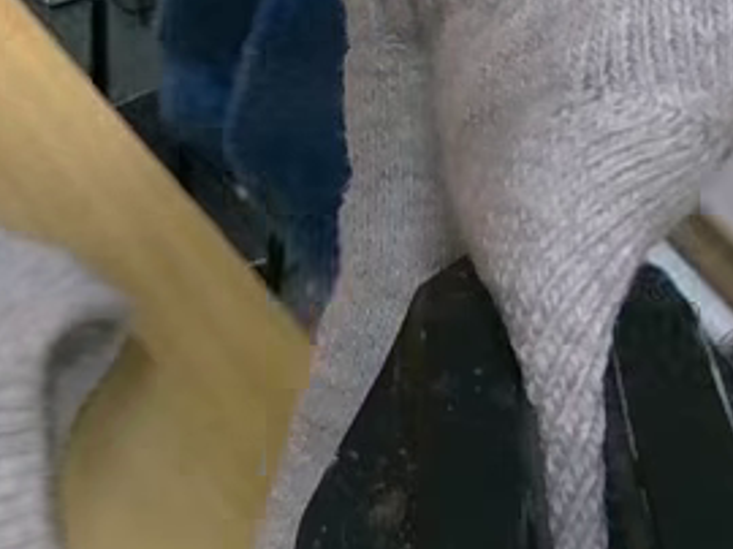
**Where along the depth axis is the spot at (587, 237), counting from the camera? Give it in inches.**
2.9 inches.

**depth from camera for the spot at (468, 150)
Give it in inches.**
3.4 inches.

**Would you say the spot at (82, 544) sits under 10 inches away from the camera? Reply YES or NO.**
YES.

